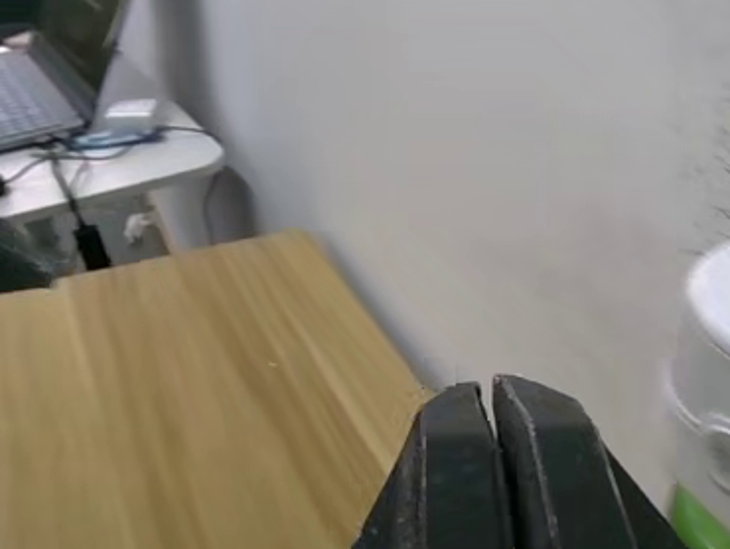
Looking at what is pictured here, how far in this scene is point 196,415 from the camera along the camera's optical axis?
48.5 centimetres

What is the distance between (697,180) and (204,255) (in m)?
0.45

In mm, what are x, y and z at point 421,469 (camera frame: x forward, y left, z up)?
(72, -5, -18)

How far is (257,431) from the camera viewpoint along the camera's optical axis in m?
0.47

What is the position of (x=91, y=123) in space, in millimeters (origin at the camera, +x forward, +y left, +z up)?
(912, 310, 171)

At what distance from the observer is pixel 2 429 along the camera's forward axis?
0.48m

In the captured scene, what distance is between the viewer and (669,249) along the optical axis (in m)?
0.28

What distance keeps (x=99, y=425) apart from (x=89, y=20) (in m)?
0.62

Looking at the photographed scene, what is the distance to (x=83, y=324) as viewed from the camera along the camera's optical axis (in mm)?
565

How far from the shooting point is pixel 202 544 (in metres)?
0.40

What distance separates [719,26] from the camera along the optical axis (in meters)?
0.24

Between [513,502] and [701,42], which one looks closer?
[513,502]

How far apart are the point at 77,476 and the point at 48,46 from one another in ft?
2.44

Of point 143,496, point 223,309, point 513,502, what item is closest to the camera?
point 513,502

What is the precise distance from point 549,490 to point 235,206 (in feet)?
2.83

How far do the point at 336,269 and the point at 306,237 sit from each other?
0.123 ft

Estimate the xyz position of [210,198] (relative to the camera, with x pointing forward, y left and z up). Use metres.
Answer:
(0.976, 0.189, 0.092)

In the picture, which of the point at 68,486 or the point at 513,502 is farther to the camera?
the point at 68,486

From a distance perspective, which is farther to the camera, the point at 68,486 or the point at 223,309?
the point at 223,309

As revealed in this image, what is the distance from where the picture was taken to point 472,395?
8.9cm

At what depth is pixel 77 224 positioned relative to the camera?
80.7 centimetres

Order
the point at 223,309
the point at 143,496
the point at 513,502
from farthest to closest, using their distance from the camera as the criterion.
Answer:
the point at 223,309
the point at 143,496
the point at 513,502

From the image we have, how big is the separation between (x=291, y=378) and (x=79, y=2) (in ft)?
2.15
